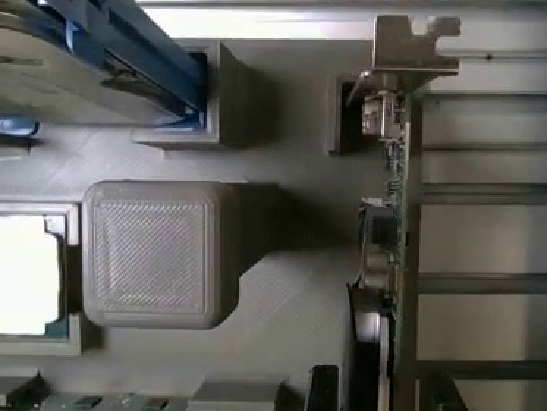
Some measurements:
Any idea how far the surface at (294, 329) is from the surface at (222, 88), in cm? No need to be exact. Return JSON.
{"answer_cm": 11}

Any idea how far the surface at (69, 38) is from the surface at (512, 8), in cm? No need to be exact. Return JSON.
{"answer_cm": 20}

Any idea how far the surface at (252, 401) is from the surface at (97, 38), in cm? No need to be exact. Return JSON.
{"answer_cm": 16}

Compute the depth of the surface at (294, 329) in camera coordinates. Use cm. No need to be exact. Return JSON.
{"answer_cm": 25}

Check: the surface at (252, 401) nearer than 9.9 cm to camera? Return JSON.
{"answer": false}

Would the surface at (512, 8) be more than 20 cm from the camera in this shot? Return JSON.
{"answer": true}

